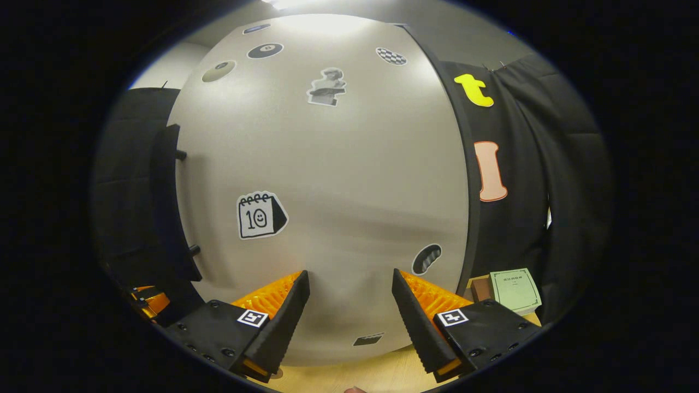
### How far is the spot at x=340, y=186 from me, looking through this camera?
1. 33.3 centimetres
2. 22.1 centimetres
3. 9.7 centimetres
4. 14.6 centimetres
4. 14.6 centimetres

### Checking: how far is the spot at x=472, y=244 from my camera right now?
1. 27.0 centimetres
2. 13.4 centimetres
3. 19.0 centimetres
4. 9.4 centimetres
3. 19.0 centimetres

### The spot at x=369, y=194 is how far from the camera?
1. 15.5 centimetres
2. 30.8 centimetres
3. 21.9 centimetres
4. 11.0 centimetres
1. 15.5 centimetres

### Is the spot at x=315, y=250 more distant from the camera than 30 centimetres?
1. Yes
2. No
2. No

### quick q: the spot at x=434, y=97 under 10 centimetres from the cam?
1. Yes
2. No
2. No

